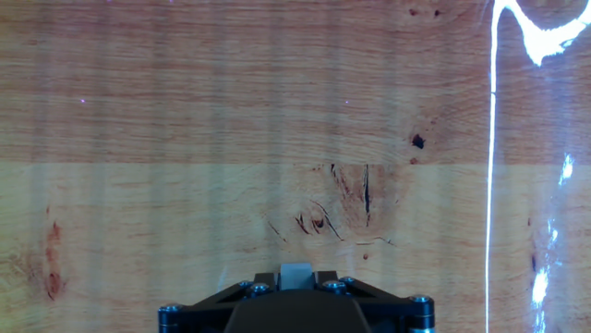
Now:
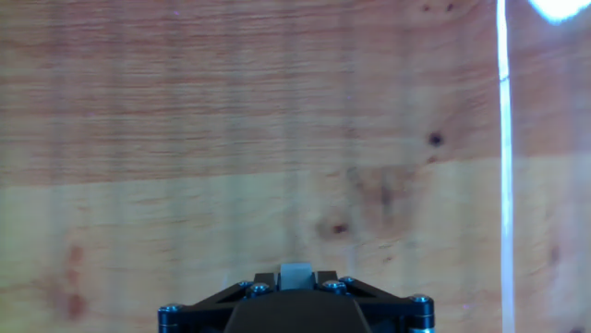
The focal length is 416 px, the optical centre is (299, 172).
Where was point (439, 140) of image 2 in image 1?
[421, 142]
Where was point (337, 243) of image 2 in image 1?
[314, 238]
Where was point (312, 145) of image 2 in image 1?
[295, 139]
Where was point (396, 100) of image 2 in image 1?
[382, 98]
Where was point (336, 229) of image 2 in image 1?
[315, 224]
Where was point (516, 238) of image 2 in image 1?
[494, 243]
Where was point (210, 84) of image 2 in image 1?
[195, 71]
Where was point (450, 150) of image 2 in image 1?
[432, 153]
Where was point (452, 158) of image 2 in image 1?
[434, 160]
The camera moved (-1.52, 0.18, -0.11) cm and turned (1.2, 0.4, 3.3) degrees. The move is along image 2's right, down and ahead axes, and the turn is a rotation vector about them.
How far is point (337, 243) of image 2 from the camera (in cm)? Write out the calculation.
Same point in image 1: (314, 238)
Lens distortion: small
With the camera's turn undone = (314, 238) rotated by (-1.2, -0.4, -3.3) degrees = (315, 246)
Parallax in x = 315 - 337 = -22 px
Pixels from centre = 315 - 299 = 16 px
Depth = (focal length * move right - pixels from centre * move ahead) / parallax = (416 * (-1.52) - 16 * (-0.11)) / (-22) = (-632.32 - (-1.76)) / (-22) = -630.56 / (-22) = 28.7 cm
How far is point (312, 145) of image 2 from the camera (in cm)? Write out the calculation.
Same point in image 1: (295, 139)
Lens distortion: small
With the camera's turn undone = (295, 139) rotated by (-1.2, -0.4, -3.3) degrees = (290, 148)
Parallax in x = 290 - 312 = -22 px
Pixels from centre = 290 - 299 = -9 px
Depth = (focal length * move right - pixels from centre * move ahead) / parallax = (416 * (-1.52) - (-9) * (-0.11)) / (-22) = (-632.32 - 0.99) / (-22) = -633.31 / (-22) = 28.8 cm
